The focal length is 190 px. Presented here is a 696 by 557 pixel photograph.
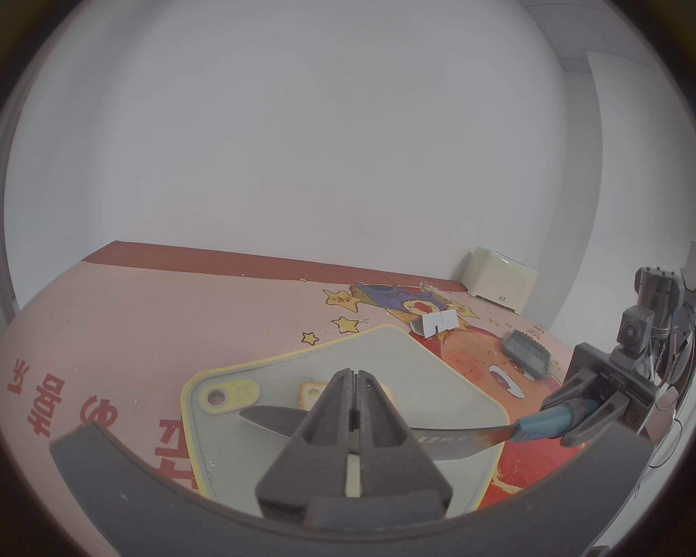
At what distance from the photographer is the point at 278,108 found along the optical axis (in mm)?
278

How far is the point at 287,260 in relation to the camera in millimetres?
408

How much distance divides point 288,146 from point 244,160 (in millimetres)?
89

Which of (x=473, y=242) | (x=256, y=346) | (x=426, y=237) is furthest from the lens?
(x=473, y=242)

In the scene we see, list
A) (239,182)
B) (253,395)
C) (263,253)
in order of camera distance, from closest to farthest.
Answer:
(253,395) < (239,182) < (263,253)

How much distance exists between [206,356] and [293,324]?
0.103 m

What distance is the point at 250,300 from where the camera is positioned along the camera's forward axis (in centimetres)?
23.7

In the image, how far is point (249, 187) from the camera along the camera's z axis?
1.073ft

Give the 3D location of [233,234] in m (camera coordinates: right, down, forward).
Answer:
(-0.238, -0.089, 0.351)

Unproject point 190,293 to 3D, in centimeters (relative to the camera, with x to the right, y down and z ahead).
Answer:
(-20.8, 2.2, 20.6)

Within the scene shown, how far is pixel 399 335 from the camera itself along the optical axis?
249mm

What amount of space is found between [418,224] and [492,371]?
401 mm

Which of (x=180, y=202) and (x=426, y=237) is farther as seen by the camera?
(x=426, y=237)

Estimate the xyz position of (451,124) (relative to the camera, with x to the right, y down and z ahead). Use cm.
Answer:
(29.3, -43.4, 40.3)

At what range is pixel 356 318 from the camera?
268 mm

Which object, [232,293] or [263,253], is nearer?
[232,293]

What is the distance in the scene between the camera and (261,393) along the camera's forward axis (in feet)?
0.410

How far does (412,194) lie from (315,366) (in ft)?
1.511

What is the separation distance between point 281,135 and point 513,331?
2.117 feet

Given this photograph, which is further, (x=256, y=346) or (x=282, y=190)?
(x=282, y=190)

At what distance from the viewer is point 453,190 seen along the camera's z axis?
19.49 inches

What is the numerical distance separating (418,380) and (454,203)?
1.758 feet

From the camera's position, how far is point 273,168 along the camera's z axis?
0.328 meters
